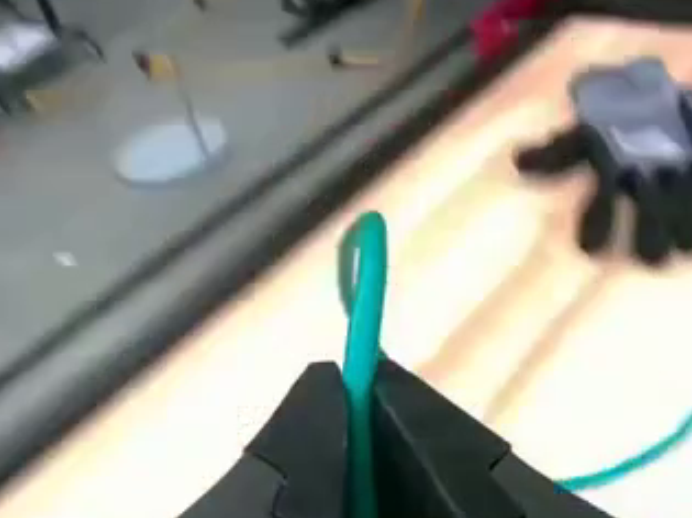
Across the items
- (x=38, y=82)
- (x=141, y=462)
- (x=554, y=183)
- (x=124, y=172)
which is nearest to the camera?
(x=141, y=462)

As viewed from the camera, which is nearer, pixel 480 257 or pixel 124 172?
pixel 480 257

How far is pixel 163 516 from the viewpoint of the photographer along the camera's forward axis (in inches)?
14.62

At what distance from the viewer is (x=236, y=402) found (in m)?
0.427

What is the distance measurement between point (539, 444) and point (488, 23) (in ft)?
7.735

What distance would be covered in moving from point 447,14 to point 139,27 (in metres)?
1.526

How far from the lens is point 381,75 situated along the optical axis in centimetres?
266.3

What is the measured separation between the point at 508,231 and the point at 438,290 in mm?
78

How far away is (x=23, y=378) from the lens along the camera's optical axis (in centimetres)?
163.1

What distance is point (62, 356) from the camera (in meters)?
1.683

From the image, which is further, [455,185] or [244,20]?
[244,20]

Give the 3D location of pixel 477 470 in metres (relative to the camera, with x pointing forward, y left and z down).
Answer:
(0.071, -0.013, 0.021)

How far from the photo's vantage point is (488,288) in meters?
0.477

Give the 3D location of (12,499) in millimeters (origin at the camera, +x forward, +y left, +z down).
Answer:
(388, 193, 139)

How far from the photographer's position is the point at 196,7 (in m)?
3.623

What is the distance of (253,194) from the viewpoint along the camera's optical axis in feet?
7.048

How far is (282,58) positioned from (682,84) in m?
2.483
